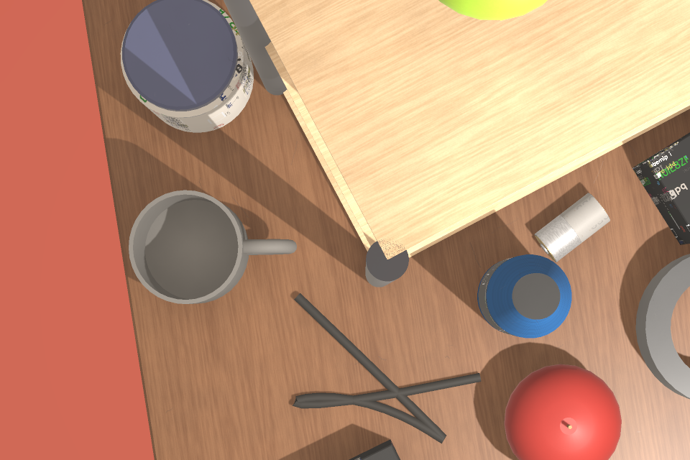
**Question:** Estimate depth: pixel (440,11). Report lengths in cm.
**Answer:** Along the camera's viewing axis, pixel (440,11) is 87 cm out.

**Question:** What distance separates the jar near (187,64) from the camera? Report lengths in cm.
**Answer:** The camera sees the jar near (187,64) at a depth of 124 cm.

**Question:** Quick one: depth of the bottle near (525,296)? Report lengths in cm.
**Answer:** The bottle near (525,296) sits 120 cm from the camera.

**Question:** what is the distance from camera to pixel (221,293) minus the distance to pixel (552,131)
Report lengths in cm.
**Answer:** Compared with pixel (552,131), pixel (221,293) is farther from the lens by 46 cm.

